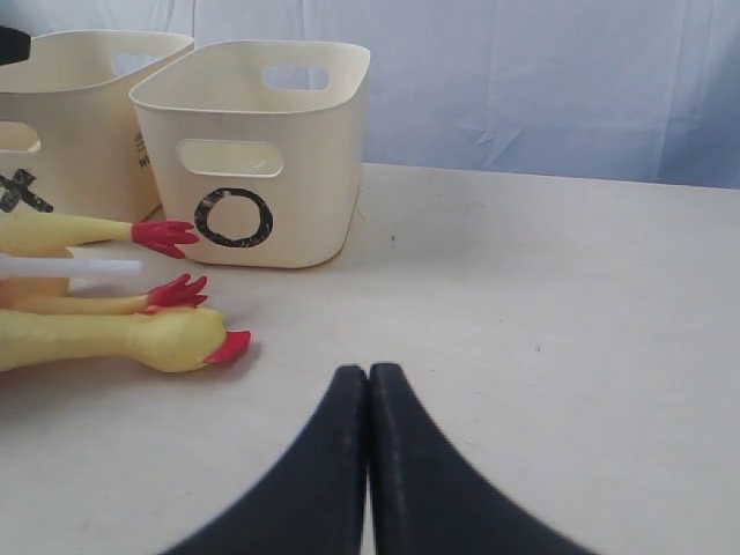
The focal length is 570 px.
distance camera point (212,359)
[1] 12.0 cm
[2] 37.2 cm
[3] 21.1 cm
[4] 65.5 cm
-> 2
What's the camera's distance to point (385,271)?
[1] 49.3 cm
[2] 25.0 cm
-> 1
I need to know if point (170,103) is closer than 30 cm to the camera.
[1] Yes
[2] No
-> 2
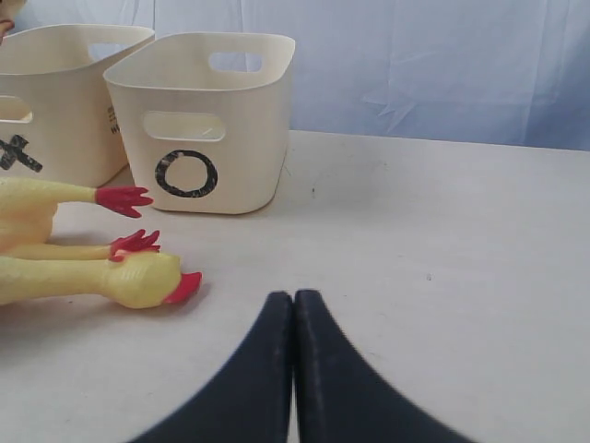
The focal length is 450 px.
distance camera point (264,325)
[1] 18.2 cm
[2] 9.6 cm
[3] 34.6 cm
-> 2
What's the camera's distance to point (279,429)?
[1] 6.2 cm
[2] 14.0 cm
[3] 9.3 cm
[4] 21.0 cm
-> 1
I need to know if point (194,169) is closer than 96 cm to the camera.
[1] No
[2] Yes
-> 2
